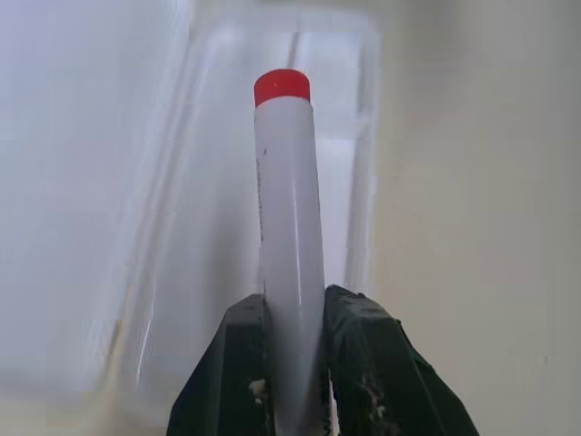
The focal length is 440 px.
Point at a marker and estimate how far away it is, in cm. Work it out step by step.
Position in the image: (288, 222)
Opposite edges: (266, 304), (323, 300)
Size in pixels = sqrt((323 - 266)^2 + (304 - 300)^2) = 57 px
Real size ≈ 1.2 cm
Distance from the camera = focal length * real size / size in pixels = 440 * 1.2 / 57 = 9.3 cm
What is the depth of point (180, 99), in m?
0.201
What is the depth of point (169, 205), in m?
0.186
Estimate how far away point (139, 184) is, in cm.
18.8
